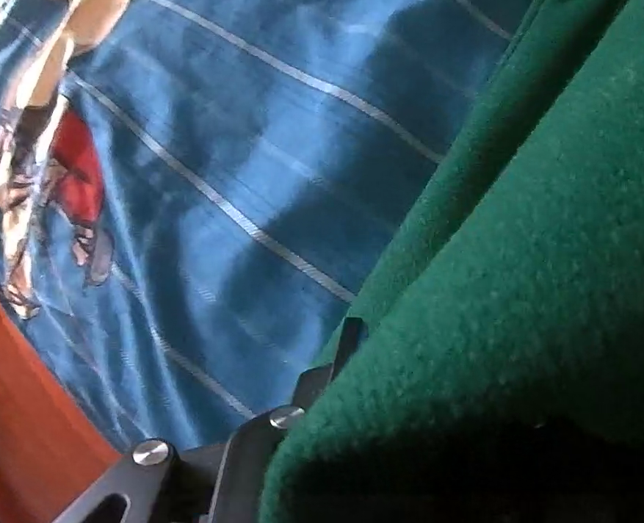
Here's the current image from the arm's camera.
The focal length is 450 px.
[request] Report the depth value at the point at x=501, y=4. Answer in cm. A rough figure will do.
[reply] about 18 cm
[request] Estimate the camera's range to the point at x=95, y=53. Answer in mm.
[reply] about 244 mm
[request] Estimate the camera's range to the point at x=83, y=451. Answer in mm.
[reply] about 893 mm
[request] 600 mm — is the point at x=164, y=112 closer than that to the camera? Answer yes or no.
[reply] yes
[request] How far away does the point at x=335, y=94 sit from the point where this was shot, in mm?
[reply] about 200 mm
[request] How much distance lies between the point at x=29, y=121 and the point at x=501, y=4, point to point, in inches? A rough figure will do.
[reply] about 12 in
